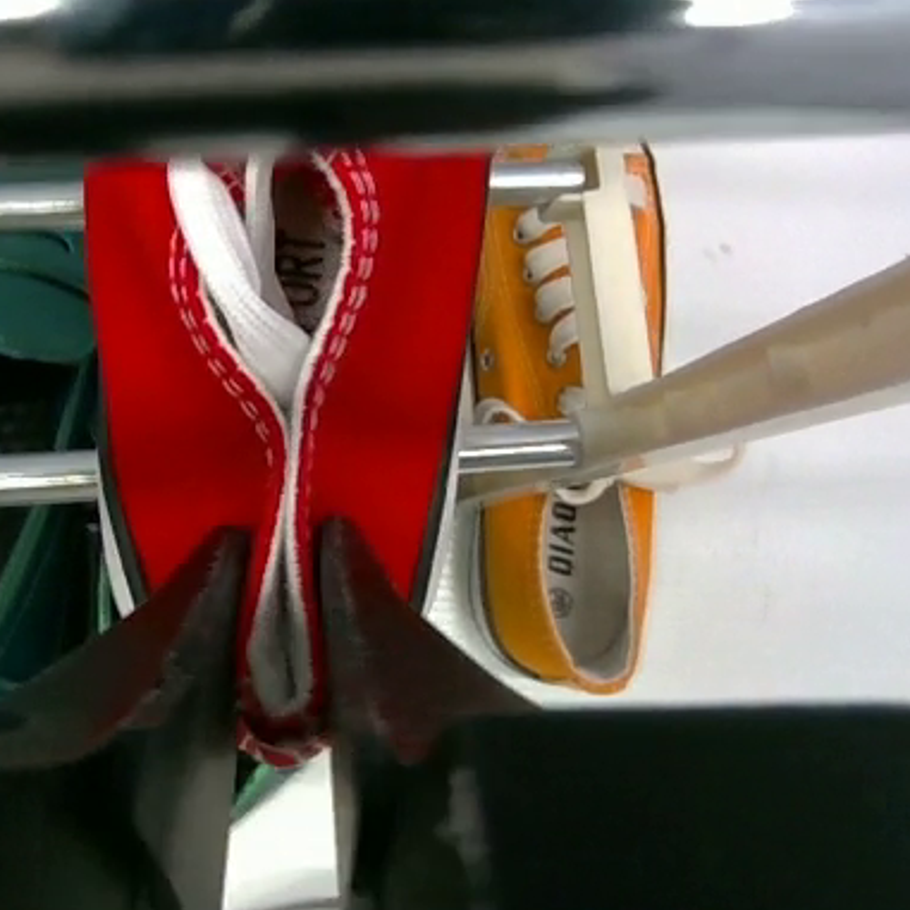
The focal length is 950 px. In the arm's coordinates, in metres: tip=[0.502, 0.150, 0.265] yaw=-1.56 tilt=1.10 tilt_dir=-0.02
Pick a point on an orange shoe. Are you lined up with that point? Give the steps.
Orange shoe: pixel (564, 555)
Spot straight below the gripper: (284, 539)
Offset right in the picture: about 0.112 m
Offset up in the picture: about 0.014 m
Picture right, in the arm's axes = (cos(yaw), sin(yaw)) = (cos(-1.56), sin(-1.56)) = (0.011, -1.000)
Picture up, in the arm's axes = (-sin(yaw), cos(yaw)) = (1.000, 0.011)
Move = offset right * picture right + offset up * picture up = 0.112 * (0.011, -1.000) + 0.014 * (1.000, 0.011) = (0.015, -0.112) m
Goal = tip + move = (0.502, 0.150) + (0.015, -0.112) = (0.517, 0.038) m
Length of the move = sqrt(0.015^2 + (-0.112)^2) = 0.113 m
Lined up (within 0.02 m)? 0.113 >= 0.02, so no
